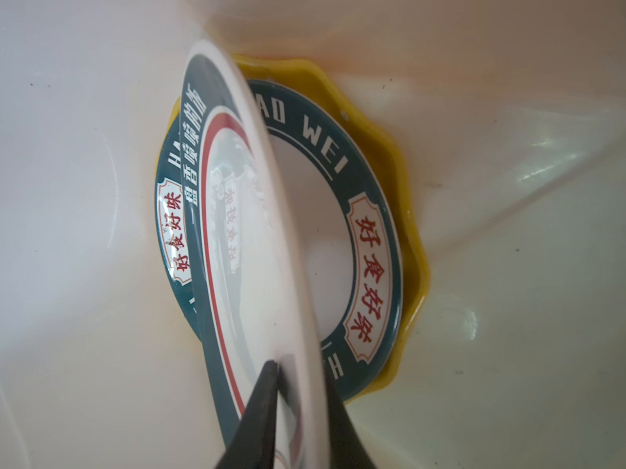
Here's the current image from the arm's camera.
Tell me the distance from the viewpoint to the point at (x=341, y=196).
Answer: The range from the camera to the point at (x=341, y=196) is 124 mm.
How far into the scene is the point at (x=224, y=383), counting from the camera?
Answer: The point at (x=224, y=383) appears at a camera distance of 155 mm.
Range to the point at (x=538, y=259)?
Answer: The distance between the camera and the point at (x=538, y=259) comes out to 113 mm.
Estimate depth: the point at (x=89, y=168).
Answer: The point at (x=89, y=168) is at a depth of 161 mm.
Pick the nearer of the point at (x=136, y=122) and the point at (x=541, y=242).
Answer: Comparing how far the point at (x=136, y=122) and the point at (x=541, y=242) are from the camera, the nearer is the point at (x=541, y=242).
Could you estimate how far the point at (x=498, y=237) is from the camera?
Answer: The estimated depth of the point at (x=498, y=237) from the camera is 118 mm.
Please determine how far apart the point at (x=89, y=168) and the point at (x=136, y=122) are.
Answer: The distance separating the point at (x=89, y=168) and the point at (x=136, y=122) is roughly 42 mm.
